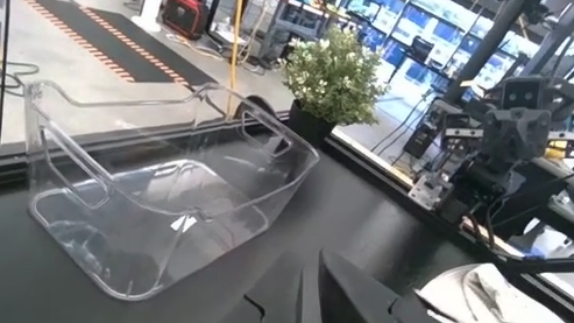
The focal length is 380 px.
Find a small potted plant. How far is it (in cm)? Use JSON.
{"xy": [332, 81], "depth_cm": 58.9}
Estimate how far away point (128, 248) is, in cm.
27.2
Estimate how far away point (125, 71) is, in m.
2.83
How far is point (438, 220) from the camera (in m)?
0.70
